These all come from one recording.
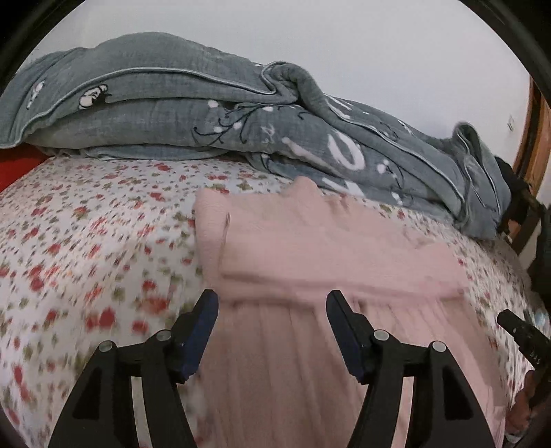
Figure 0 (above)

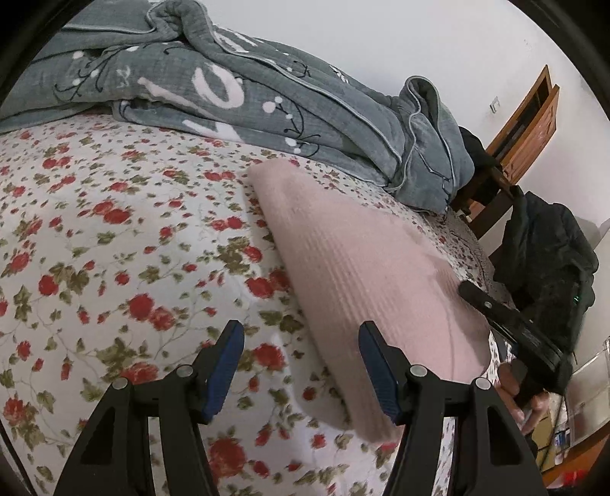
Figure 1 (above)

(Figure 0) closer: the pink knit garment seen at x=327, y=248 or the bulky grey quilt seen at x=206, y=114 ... the pink knit garment
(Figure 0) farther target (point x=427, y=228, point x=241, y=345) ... point x=427, y=228
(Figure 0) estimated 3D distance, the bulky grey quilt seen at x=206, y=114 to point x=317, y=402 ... 41.2cm
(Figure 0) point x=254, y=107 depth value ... 32.9cm
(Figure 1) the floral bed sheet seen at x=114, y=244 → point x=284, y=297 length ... 14.5cm
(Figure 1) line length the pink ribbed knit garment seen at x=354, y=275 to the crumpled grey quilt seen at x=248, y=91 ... 33.2cm
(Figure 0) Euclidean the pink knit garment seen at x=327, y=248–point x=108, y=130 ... 43.4cm
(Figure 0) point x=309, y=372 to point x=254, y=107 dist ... 39.3cm
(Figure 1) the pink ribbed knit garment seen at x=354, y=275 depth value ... 16.5cm
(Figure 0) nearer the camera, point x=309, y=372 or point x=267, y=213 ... point x=309, y=372
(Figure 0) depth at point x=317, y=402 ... 10.9cm
